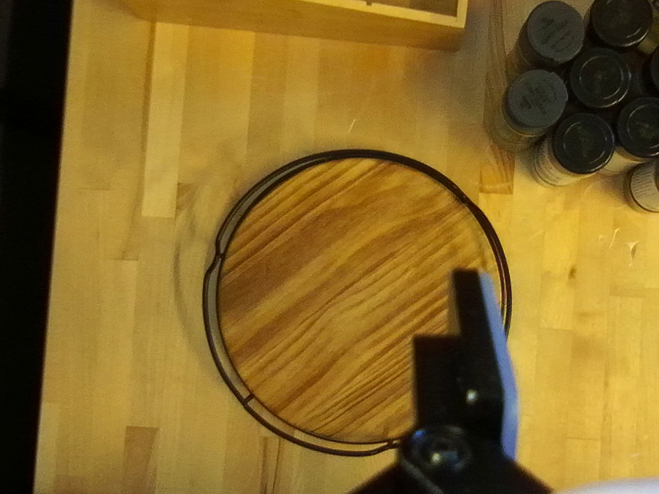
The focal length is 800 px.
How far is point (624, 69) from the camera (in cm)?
56.1
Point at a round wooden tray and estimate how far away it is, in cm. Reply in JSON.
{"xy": [350, 233], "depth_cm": 64.8}
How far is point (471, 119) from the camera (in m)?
0.674
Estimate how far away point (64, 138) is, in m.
0.681
